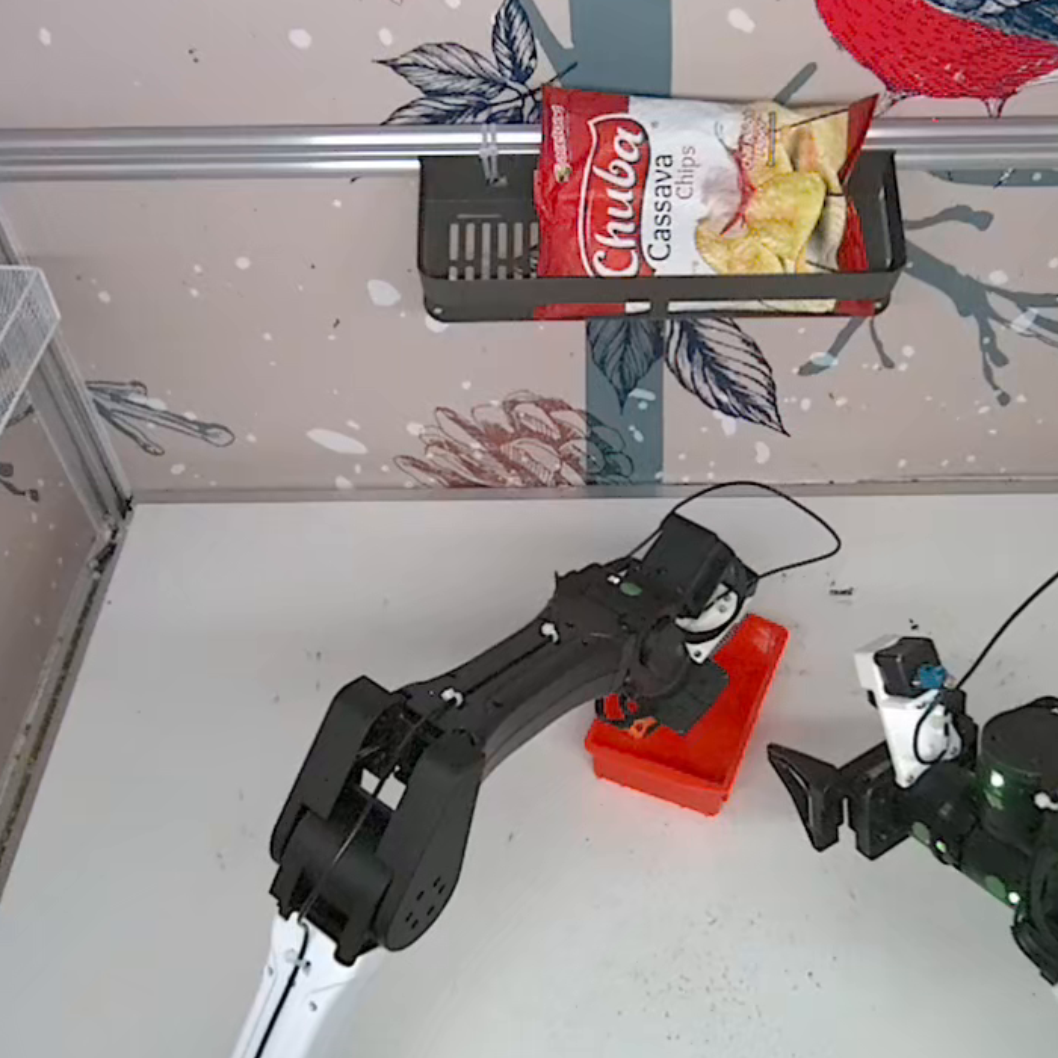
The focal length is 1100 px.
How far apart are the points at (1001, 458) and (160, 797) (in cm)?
96.1
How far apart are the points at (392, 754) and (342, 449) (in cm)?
67.2
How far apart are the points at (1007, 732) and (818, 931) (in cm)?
35.1
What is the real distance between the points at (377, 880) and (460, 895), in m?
0.07
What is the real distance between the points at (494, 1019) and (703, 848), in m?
0.23
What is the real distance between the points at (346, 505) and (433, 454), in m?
0.12
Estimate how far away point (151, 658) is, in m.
1.10
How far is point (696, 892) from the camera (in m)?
0.93
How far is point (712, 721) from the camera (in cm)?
91.8
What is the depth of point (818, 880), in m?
0.94
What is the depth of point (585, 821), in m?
0.98
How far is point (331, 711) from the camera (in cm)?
60.6
